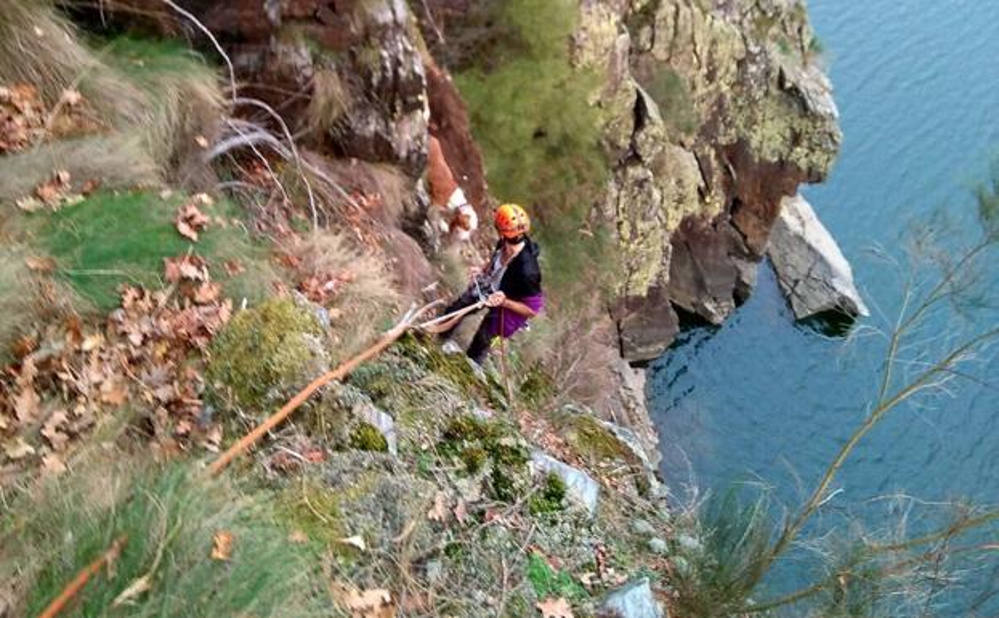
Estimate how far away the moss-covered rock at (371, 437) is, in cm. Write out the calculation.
Edge pixels: (350, 442), (388, 443)
Physical size ≈ 18.5 cm
Apparent size = sqrt((388 - 350)^2 + (443 - 442)^2) = 38 px
Focal length ≈ 900 px
Depth = focal length * physical size / apparent size = 900 * 18.5 / 38 = 438.2 cm
